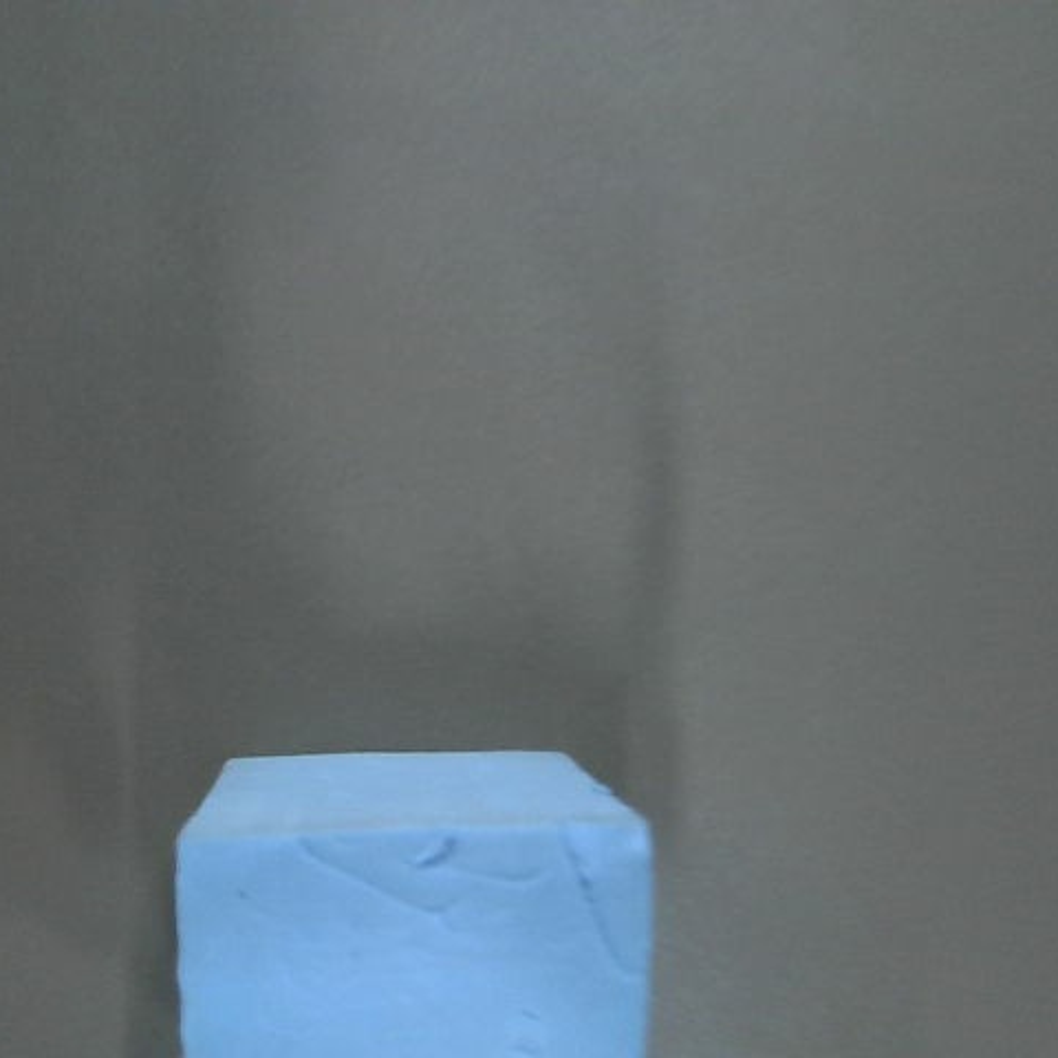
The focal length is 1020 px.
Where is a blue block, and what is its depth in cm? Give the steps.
Position in the image: (386, 904)
Endpoints: (177, 904), (649, 904)
Size in the image = 649 − 177 = 472 px
Real size ≈ 6.2 cm
Depth = focal length × real size / size in the image = 1020 × 6.2 / 472 = 13.4 cm
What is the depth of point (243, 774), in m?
0.176
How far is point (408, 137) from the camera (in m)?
0.195
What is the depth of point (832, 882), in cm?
19.5
